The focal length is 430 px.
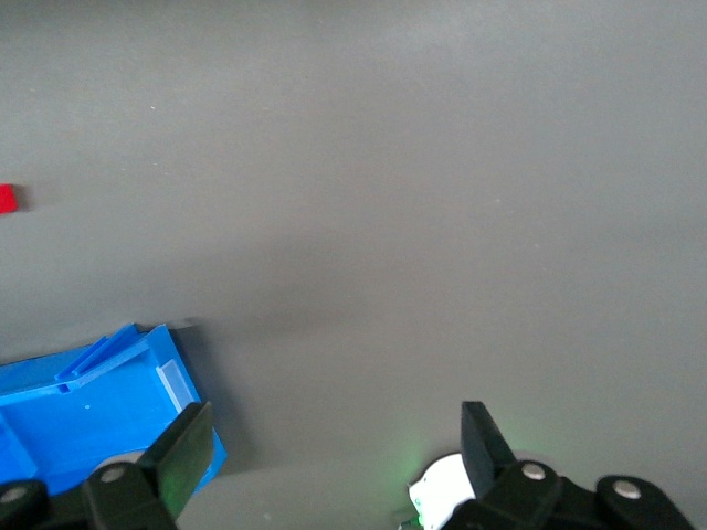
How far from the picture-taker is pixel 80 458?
746 millimetres

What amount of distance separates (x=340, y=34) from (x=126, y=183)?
1.116ft

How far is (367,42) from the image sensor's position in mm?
503

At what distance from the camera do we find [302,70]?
0.515 meters

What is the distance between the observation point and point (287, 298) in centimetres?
62.6

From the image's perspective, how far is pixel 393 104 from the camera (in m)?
0.527

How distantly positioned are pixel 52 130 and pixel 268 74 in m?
0.295

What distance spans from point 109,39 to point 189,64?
97mm

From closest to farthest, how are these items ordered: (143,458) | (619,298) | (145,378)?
1. (143,458)
2. (619,298)
3. (145,378)

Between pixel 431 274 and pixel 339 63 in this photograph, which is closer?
pixel 339 63

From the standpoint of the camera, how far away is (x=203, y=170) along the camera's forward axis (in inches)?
22.13

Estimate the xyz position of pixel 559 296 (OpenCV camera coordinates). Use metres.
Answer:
(0.293, 0.043, 0.614)

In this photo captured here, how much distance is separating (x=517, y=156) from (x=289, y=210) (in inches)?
12.01

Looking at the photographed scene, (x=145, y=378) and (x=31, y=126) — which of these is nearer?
(x=31, y=126)

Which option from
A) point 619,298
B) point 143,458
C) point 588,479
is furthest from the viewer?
point 588,479

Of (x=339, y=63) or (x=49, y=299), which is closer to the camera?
(x=339, y=63)

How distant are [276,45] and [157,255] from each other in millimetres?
328

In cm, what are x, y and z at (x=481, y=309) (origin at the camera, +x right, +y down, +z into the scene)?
(18.2, 6.3, 62.5)

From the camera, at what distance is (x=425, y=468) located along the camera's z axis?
73.7 centimetres

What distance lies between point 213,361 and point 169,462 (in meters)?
0.585

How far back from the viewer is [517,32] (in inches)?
19.49

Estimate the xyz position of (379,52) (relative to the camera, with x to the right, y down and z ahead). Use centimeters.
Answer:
(2.7, -25.5, 50.6)

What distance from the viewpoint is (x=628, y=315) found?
622mm
